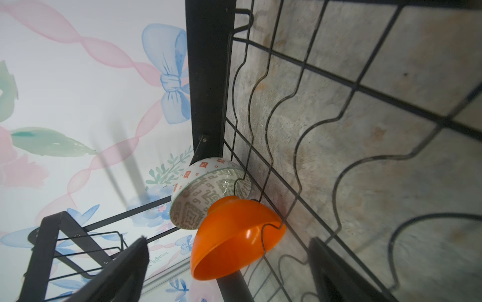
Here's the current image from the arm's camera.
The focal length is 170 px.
fingertips to the orange bowl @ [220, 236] (millimeters): 64
